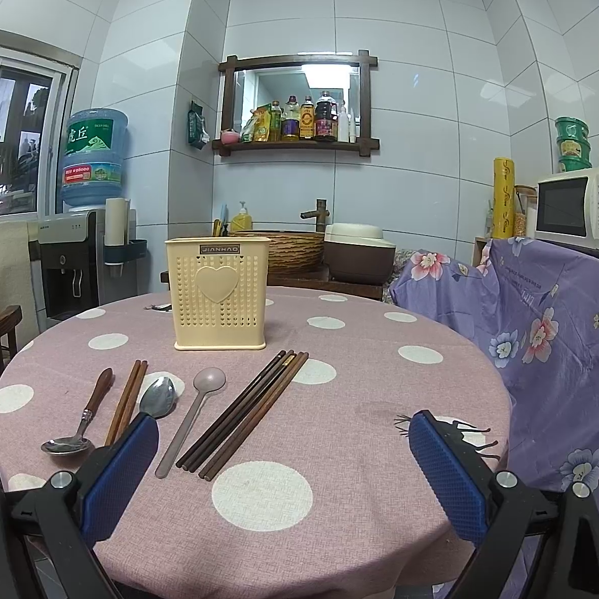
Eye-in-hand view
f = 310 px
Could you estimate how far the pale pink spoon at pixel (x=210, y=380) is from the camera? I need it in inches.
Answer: 13.0 in
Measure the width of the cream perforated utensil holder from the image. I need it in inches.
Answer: 5.1 in
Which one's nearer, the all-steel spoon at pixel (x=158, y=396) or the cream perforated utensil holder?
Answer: The all-steel spoon
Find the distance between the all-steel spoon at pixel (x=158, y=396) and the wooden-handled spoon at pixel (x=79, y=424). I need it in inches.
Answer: 3.4 in
